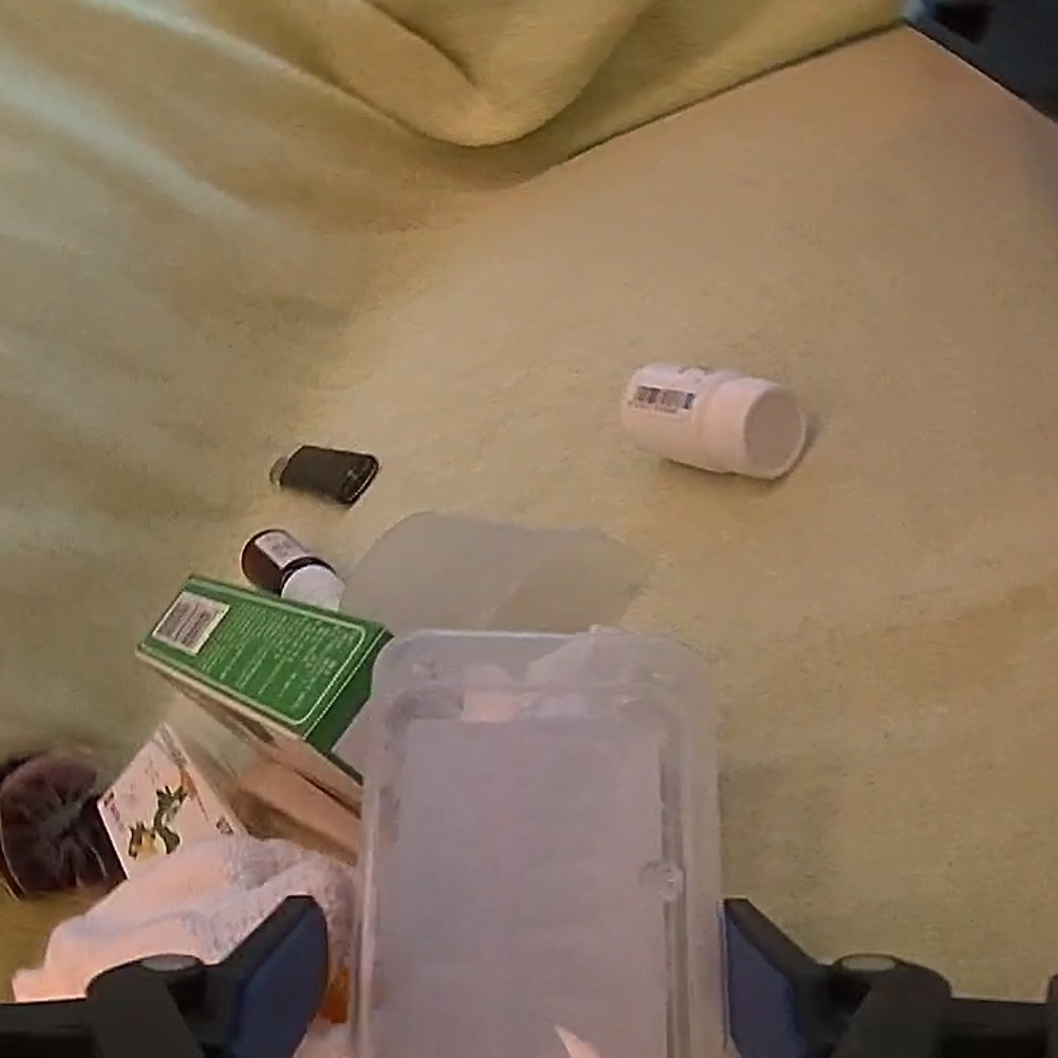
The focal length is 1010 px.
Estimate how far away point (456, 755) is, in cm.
14.7
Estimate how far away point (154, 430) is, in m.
0.401
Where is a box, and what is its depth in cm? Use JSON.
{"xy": [277, 671], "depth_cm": 21.8}
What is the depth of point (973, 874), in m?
0.154
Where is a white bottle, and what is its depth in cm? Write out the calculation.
Position in the image: (719, 421)
Opposite edges: (706, 470), (721, 370)
Span in the image = sqrt((721 - 706)^2 + (470 - 370)^2) = 101 px
True span ≈ 2.6 cm
Distance = focal length * true span / span in the image = 1010 * 2.6 / 101 = 26.0 cm
